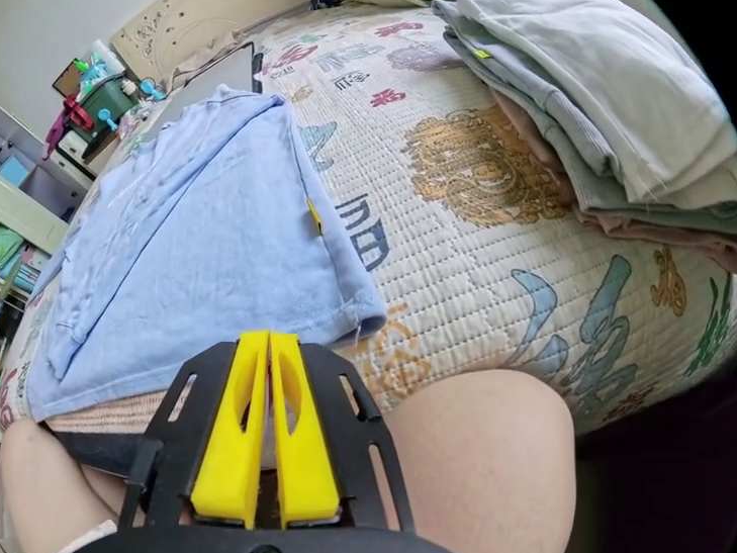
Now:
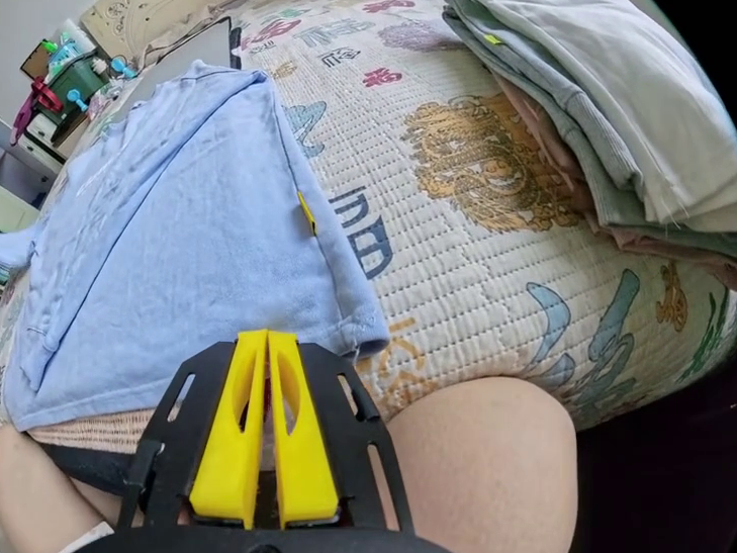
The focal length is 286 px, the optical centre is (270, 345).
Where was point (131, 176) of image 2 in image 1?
[161, 189]
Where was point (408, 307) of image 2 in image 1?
[402, 294]
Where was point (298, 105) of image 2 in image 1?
[312, 126]
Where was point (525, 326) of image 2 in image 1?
[510, 308]
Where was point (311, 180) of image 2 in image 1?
[320, 190]
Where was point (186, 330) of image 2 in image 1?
[205, 317]
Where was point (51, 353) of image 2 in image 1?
[78, 344]
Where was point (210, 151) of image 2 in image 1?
[232, 167]
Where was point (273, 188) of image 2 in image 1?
[287, 197]
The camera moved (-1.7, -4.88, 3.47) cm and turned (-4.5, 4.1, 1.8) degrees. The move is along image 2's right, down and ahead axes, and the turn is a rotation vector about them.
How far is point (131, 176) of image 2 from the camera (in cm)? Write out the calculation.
Match in image 1: (161, 189)
Lens distortion: too large to triangulate
Estimated depth ≈ 59.1 cm
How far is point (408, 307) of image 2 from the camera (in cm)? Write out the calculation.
Match in image 1: (402, 294)
Lens distortion: too large to triangulate
Estimated depth ≈ 27.9 cm
